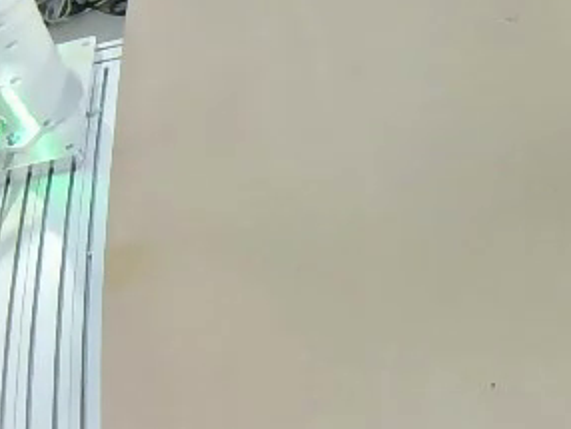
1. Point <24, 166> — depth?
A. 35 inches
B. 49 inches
A
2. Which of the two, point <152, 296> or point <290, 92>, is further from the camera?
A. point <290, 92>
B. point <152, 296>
A
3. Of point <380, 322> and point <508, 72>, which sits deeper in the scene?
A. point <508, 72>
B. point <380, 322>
A
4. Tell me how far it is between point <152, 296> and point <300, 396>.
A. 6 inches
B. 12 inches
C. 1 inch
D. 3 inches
A
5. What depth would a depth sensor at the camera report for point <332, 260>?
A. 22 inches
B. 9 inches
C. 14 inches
A
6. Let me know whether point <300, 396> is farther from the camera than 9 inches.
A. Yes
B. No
A
